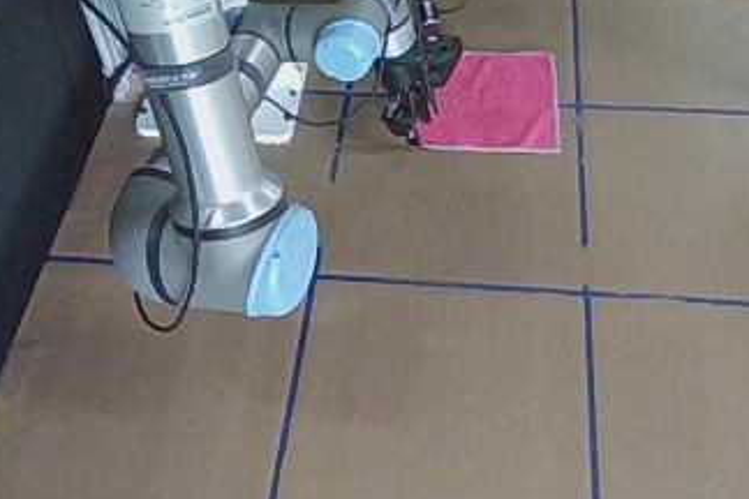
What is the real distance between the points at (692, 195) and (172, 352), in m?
0.83
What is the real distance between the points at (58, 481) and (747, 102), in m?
1.23
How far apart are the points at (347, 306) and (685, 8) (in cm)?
92.4
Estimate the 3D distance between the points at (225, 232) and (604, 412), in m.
0.57
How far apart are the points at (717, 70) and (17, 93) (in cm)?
117.7
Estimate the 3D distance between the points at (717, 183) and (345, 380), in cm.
68.0
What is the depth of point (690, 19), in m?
1.60
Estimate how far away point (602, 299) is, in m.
1.23
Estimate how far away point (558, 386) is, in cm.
114.7
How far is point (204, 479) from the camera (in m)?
1.07
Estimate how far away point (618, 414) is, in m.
1.12
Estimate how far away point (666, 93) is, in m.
1.48
